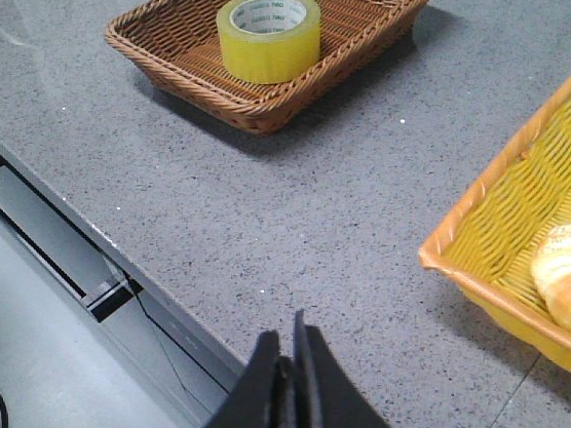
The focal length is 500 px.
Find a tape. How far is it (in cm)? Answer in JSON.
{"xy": [271, 51], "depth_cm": 51.0}
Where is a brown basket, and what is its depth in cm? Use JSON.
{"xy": [168, 36], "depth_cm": 58.3}
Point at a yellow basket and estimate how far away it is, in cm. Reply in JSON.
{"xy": [549, 180], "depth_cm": 40.6}
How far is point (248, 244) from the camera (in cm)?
41.8
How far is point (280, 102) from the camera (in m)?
0.44
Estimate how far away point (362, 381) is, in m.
0.34
